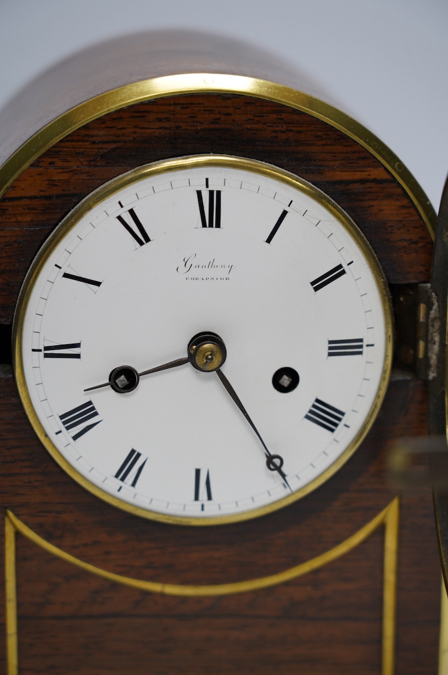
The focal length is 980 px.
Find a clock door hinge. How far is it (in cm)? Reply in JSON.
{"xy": [427, 333], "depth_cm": 35.0}
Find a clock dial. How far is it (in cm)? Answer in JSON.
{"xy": [204, 339], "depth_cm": 34.1}
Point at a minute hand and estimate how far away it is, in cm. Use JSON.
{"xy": [244, 411], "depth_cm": 34.9}
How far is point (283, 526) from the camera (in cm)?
36.9
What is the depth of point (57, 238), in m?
0.329
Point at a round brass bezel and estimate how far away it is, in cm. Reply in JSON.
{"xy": [123, 184], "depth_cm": 32.8}
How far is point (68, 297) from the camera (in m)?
0.335
